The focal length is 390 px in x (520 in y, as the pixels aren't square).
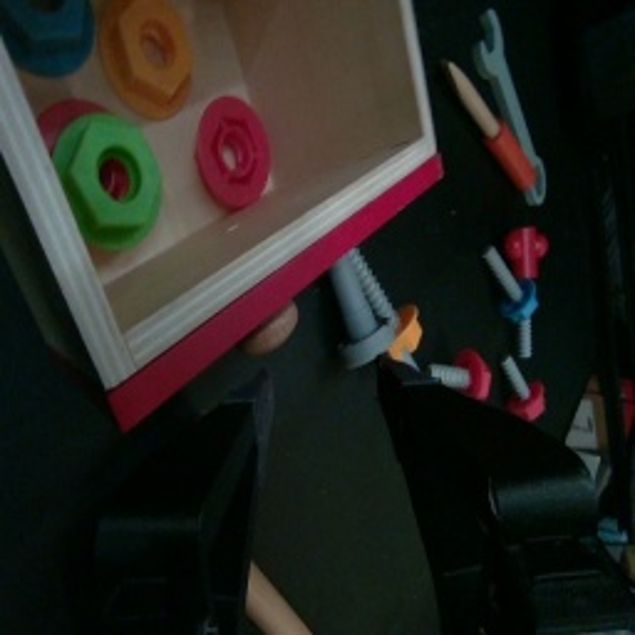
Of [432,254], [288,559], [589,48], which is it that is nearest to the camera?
[288,559]

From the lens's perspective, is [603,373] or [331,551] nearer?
[331,551]

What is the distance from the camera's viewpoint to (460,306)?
0.328 meters

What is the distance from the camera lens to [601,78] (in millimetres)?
460

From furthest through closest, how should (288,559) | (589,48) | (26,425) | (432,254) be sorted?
(589,48), (432,254), (288,559), (26,425)

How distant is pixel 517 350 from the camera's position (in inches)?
15.59

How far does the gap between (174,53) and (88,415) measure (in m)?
0.116

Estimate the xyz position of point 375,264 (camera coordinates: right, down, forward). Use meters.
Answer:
(0.039, -0.029, 0.261)

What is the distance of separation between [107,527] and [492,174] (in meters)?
0.378

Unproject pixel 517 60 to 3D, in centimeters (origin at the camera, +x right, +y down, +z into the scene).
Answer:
(20.2, -19.8, 39.0)

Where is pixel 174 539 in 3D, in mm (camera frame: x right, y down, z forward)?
(-25, 29, 69)

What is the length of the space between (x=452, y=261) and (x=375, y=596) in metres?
0.200

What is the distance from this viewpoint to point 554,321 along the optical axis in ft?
1.497

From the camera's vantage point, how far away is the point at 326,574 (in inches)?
9.27

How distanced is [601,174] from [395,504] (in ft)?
1.652

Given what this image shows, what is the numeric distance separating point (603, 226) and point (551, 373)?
22.5 centimetres

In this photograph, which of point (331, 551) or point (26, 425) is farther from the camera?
point (331, 551)

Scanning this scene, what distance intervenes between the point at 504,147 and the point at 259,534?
1.059 feet

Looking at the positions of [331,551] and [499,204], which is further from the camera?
[499,204]

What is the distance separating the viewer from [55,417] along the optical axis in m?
0.150

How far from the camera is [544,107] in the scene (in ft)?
1.417

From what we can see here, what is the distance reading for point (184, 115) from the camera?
173 millimetres

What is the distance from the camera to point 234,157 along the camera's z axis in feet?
0.599
